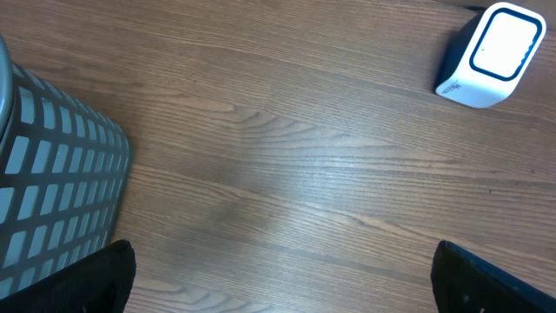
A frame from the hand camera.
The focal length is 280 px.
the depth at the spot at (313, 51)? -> about 45.5 cm
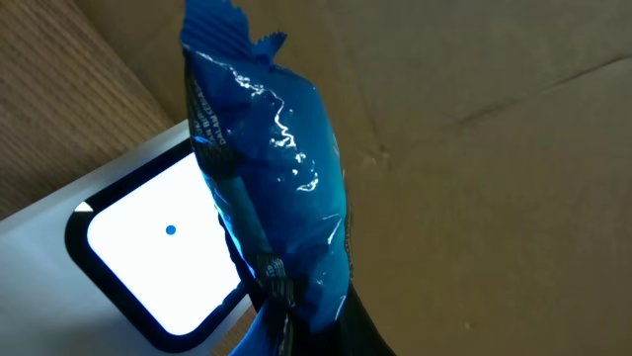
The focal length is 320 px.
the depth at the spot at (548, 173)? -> about 20.1 cm
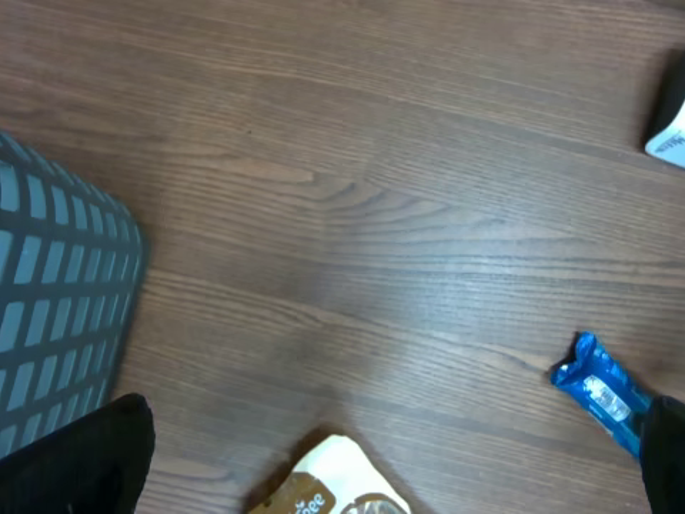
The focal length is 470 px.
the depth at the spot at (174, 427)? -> about 43.9 cm
